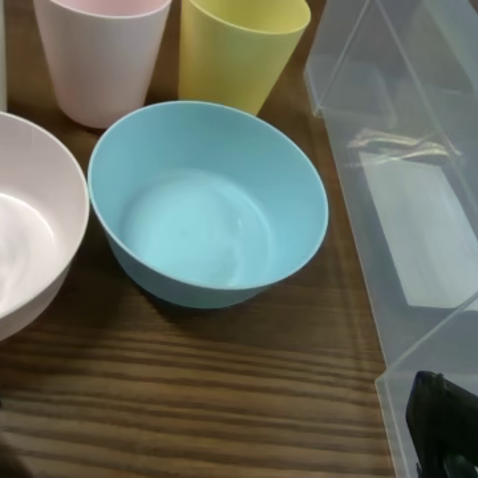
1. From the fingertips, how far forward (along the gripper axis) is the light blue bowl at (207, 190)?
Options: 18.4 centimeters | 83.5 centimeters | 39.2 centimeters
18.4 centimeters
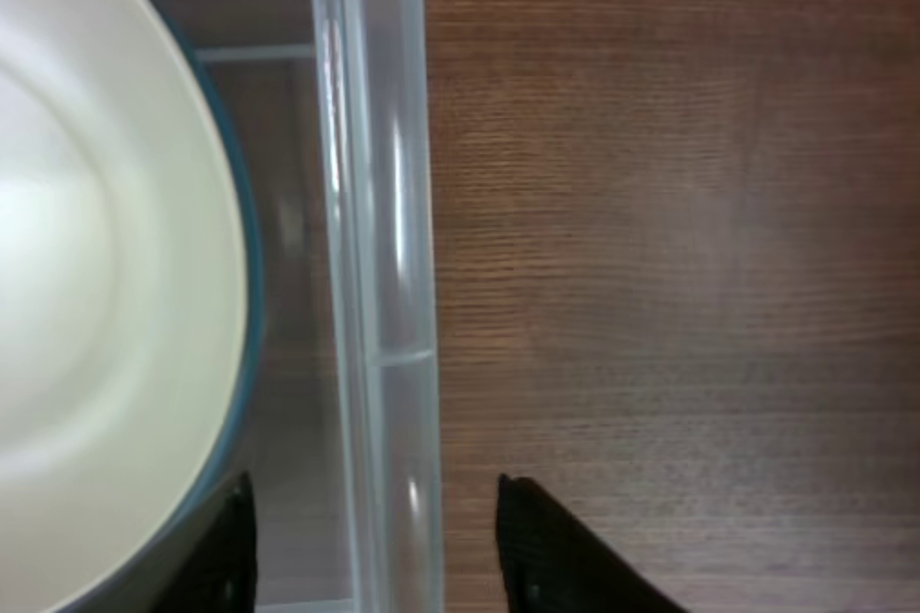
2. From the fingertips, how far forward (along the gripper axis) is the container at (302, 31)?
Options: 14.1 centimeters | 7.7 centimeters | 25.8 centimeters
14.1 centimeters
